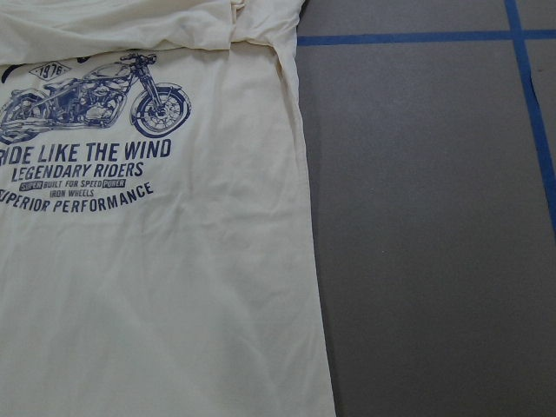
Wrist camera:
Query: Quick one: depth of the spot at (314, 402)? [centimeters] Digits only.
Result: 25.9
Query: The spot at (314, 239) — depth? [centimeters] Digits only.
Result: 29.8
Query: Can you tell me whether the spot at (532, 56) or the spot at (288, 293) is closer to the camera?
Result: spot at (288, 293)
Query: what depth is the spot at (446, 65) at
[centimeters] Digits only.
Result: 34.2
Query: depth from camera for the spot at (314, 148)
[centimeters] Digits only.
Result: 32.4
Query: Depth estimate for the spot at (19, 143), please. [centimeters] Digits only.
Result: 33.3
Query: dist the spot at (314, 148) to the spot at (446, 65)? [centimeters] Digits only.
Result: 13.7
